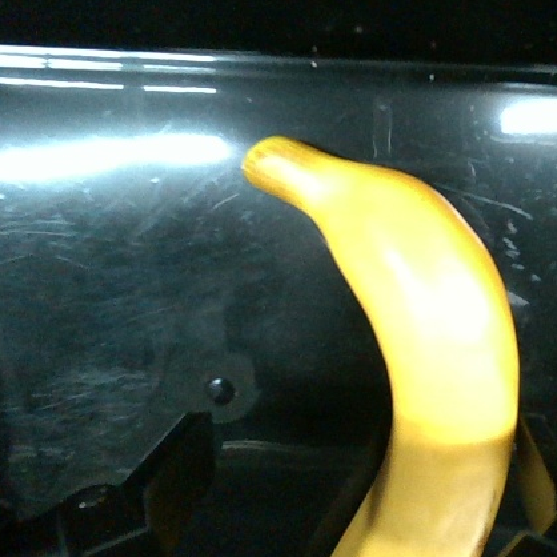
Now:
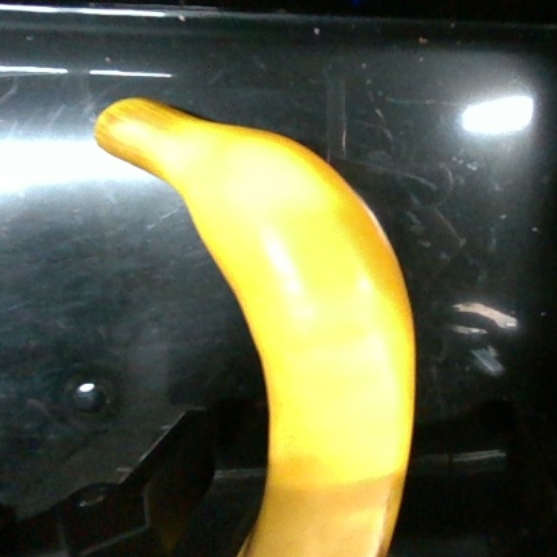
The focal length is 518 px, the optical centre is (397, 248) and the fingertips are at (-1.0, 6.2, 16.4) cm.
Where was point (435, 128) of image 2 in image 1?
[532, 165]
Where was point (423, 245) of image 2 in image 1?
[517, 268]
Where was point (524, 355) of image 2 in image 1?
out of view
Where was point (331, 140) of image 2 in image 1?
[439, 173]
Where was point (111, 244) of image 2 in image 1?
[245, 259]
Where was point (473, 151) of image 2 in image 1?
out of view
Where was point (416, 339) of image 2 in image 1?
[519, 354]
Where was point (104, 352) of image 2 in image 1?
[235, 351]
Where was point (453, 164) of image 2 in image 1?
[547, 197]
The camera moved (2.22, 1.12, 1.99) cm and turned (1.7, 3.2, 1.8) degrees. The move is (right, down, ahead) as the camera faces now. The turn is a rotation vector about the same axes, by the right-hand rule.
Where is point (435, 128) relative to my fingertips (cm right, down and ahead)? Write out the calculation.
In image 1: (532, 165)
Lens distortion: small
Without the rotation = (532, 165) rotated by (-1.7, -3.2, -1.8) degrees = (499, 178)
Parallax in x = 499 - 435 = 64 px
Pixels from centre = 499 - 397 = 102 px
Depth = (focal length × move right - pixels from centre × move ahead) / parallax = (518 × 2.22 - 102 × 1.99) / 64 = (1149.96 - 202.98) / 64 = 946.98 / 64 = 14.8 cm
Right of the camera = (x - centre x) × depth / focal length = (435 - 397) × 14.8 / 518 = 1.1 cm
Down from the camera = (y - centre y) × depth / focal length = (128 - 248) × 14.8 / 518 = -3.4 cm
Offset = (right, down, depth) - fingertips = (1.1, -3.4, 14.8) - (-1.0, 6.2, 16.4) = (2.1, -9.6, -1.6) cm
Between the fingers? no
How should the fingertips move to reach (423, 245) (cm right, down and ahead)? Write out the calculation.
In image 1: (517, 268)
Lens distortion: small
Without the rotation = (517, 268) rotated by (-1.7, -3.2, -1.8) degrees = (488, 280)
Parallax in x = 488 - 423 = 65 px
Pixels from centre = 488 - 397 = 91 px
Depth = (focal length × move right - pixels from centre × move ahead) / parallax = (518 × 2.22 - 91 × 1.99) / 65 = (1149.96 - 181.09) / 65 = 968.87 / 65 = 14.9 cm
Right of the camera = (x - centre x) × depth / focal length = (423 - 397) × 14.9 / 518 = 0.7 cm
Down from the camera = (y - centre y) × depth / focal length = (245 - 248) × 14.9 / 518 = -0.1 cm
Offset = (right, down, depth) - fingertips = (0.7, -0.1, 14.9) - (-1.0, 6.2, 16.4) = (1.7, -6.3, -1.5) cm
Between the fingers? no
